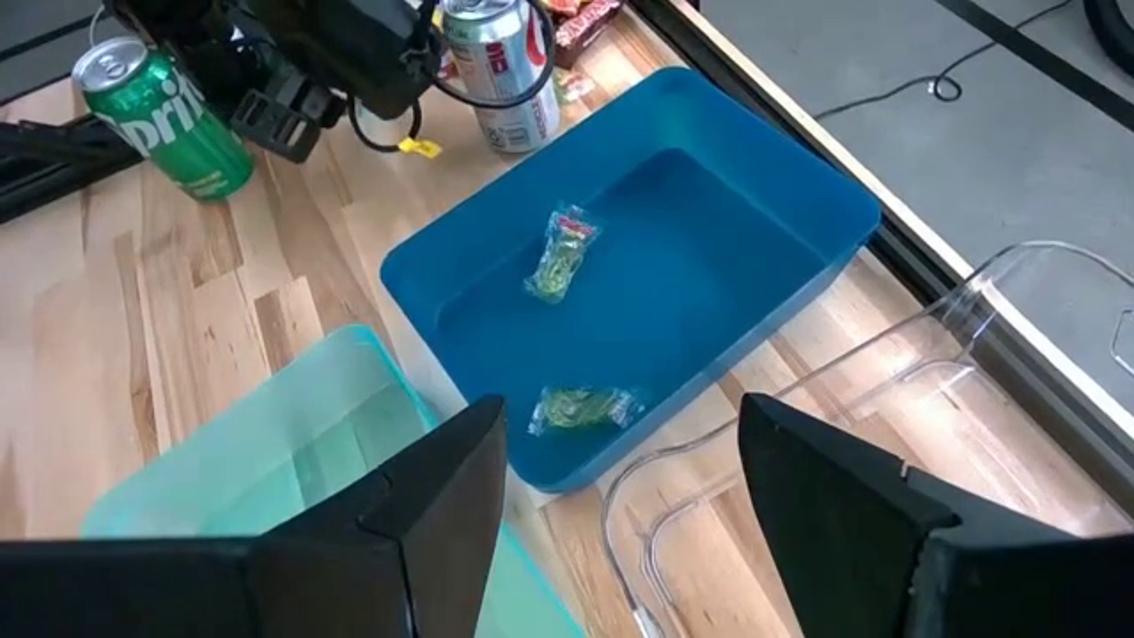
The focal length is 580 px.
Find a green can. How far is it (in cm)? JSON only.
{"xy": [144, 98], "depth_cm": 40.6}
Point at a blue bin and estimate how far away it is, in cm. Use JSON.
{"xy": [741, 222], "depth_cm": 41.2}
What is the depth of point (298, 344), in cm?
42.1
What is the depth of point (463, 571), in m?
0.08
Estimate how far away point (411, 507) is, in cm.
6.4
